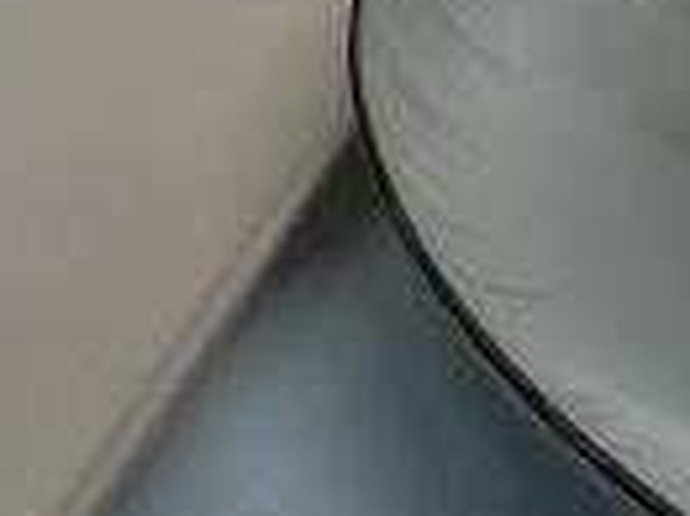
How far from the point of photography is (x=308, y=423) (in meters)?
0.168

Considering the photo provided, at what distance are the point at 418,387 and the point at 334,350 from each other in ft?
0.043

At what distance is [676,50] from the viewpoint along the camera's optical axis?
20.8 cm

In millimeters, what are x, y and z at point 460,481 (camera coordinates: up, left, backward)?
(-30, -14, -165)

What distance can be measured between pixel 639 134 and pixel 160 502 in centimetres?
9.6

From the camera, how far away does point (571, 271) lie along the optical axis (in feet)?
0.581

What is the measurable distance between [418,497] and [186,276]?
48mm

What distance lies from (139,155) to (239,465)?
6.0 cm

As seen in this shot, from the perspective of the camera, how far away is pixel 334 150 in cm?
18.7

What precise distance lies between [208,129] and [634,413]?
0.082 metres

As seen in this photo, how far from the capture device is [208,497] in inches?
6.27

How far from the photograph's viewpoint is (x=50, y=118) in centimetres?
19.9

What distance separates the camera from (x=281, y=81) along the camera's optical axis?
0.685 ft

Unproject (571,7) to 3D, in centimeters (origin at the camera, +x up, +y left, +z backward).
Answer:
(4.3, -3.7, -21.1)

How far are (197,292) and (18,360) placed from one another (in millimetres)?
30

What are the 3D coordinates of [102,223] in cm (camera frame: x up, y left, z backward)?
(0.6, 3.9, -18.5)

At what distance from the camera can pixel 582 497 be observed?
16.6 cm

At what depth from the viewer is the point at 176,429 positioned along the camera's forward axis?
0.165m
